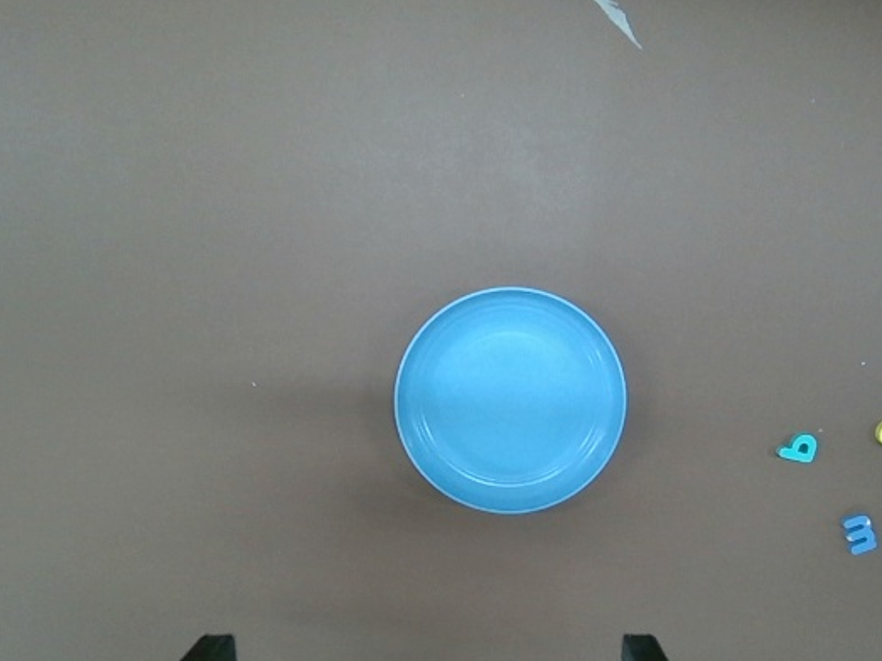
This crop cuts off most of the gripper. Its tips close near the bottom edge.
Would you say the blue plate near (510, 381) is left or right of the gripper? Right
Would the hand remain short of the blue plate near (510, 381) following a 200 millimeters forward move along its axis? Yes
